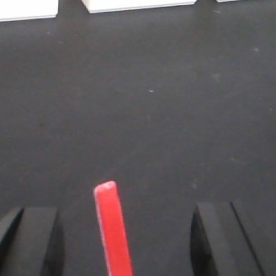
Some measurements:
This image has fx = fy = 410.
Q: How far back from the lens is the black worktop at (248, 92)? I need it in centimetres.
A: 36.4 centimetres
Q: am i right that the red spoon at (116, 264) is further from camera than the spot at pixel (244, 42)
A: no
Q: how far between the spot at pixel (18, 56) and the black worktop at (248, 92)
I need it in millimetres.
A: 204 millimetres
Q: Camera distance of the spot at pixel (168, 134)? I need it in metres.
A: 0.312 metres
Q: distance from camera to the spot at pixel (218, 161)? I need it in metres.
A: 0.297 metres
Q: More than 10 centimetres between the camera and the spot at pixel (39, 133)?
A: yes
